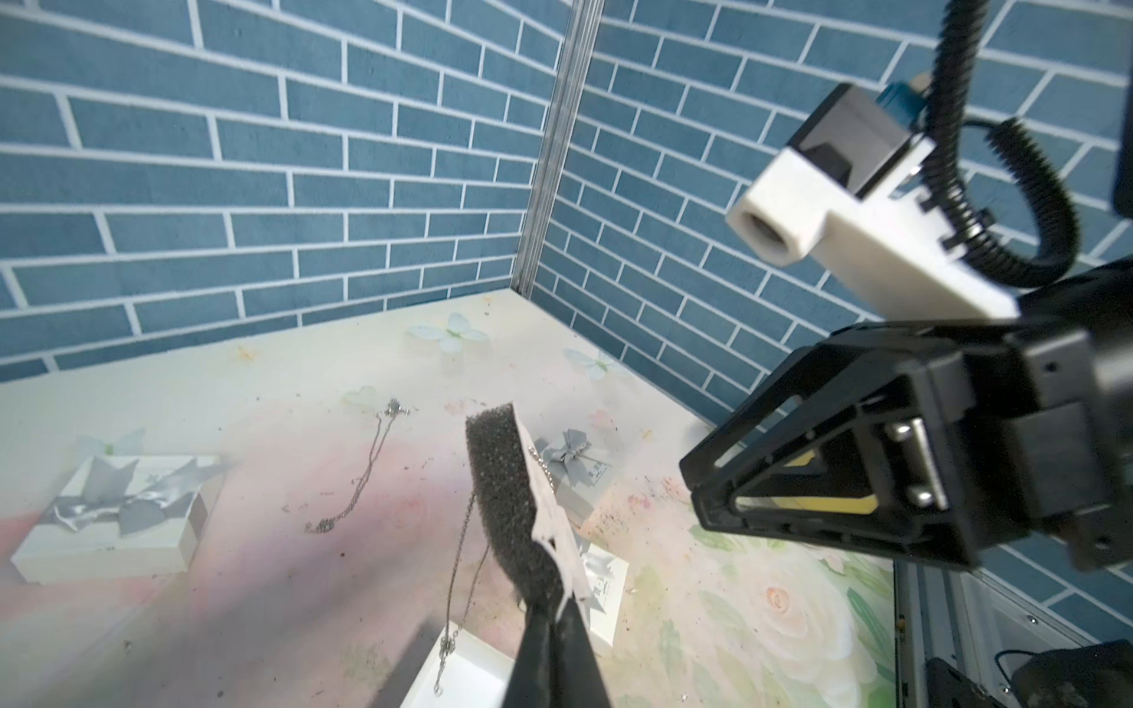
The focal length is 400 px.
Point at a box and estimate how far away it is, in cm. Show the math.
Pixel: (120, 527)
Edge pixels: (111, 456), (122, 576)
Size in pixels = sqrt((122 - 111)^2 + (576 - 456)^2) = 121 px
Actual size: about 8.0 cm
Depth = focal length * actual size / size in pixels = 400 * 8.0 / 121 = 26.4 cm
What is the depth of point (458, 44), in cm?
50.0
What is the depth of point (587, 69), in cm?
63.5
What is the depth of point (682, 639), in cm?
33.3
